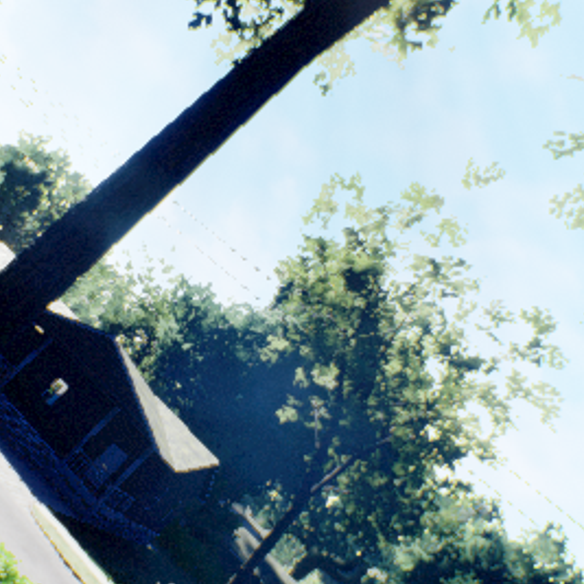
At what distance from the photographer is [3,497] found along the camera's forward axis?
66.9 feet

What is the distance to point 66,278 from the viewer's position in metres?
6.47

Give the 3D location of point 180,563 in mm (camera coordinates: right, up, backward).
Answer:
(-8556, -20292, -51323)

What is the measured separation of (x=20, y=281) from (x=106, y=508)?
88.1 feet

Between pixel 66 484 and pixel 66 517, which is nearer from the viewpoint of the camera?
pixel 66 517

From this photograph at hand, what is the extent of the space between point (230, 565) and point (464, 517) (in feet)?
83.6

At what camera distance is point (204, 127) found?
6807mm

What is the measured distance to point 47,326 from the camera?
108 feet

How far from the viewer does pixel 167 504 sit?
3973 cm

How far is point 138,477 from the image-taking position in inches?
1375

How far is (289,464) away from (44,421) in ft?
91.7

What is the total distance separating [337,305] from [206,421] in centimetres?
2865

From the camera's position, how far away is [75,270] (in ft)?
21.3

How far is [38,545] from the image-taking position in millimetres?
19448

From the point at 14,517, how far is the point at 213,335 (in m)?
36.5

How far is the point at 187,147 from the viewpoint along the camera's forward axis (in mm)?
6752

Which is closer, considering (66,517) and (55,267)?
(55,267)

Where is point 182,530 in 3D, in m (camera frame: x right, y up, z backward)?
(-8.56, -18.19, -52.40)

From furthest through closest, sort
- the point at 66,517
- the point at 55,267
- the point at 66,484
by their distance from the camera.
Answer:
the point at 66,484 > the point at 66,517 > the point at 55,267

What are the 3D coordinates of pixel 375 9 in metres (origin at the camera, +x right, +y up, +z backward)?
(0.79, 2.87, -7.36)

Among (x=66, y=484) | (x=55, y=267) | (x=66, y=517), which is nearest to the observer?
(x=55, y=267)

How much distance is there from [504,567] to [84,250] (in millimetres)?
71317
